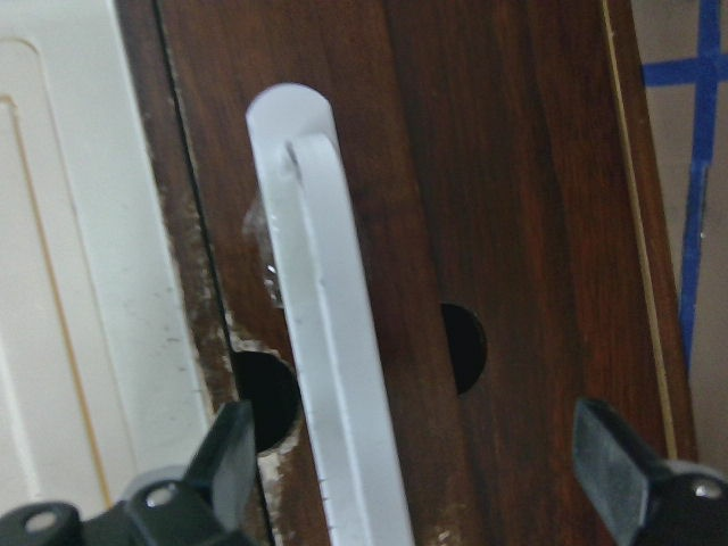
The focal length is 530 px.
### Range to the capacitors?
I can't tell, because I don't see any capacitors.

### At what distance from the camera does the long white bar handle appear?
The depth is 15.8 cm.

### Length of the straight line joining pixel (x=79, y=132) and pixel (x=350, y=341)?
Around 12.6 cm.

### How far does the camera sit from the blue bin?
I can't tell, because I don't see any blue bin.

